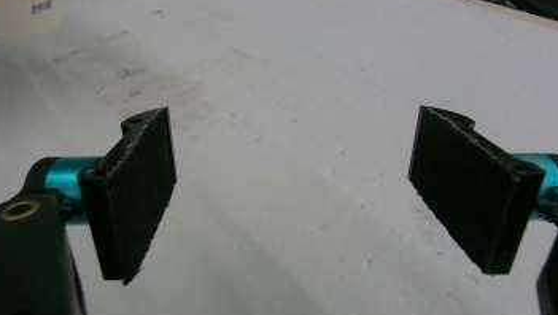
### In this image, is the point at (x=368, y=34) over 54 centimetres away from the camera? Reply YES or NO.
NO.

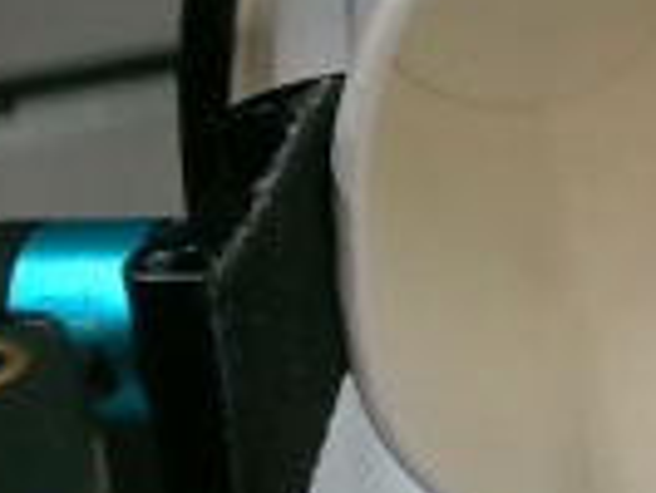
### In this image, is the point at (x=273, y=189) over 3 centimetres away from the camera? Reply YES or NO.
YES.

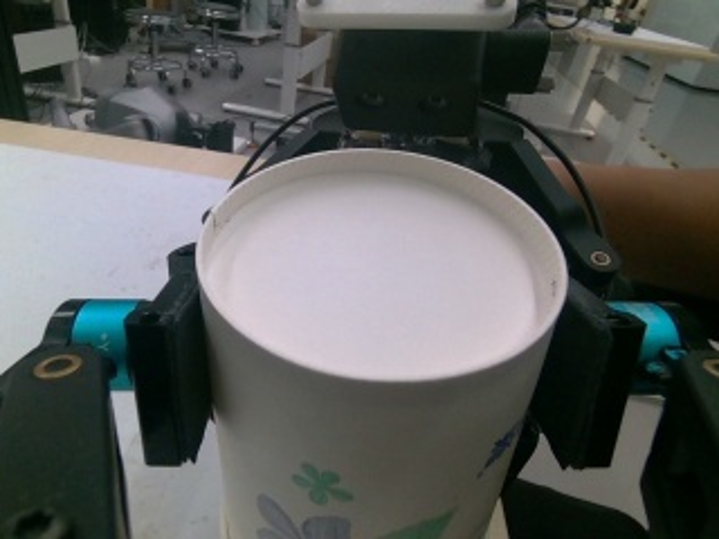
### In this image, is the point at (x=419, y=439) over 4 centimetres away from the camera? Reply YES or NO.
YES.

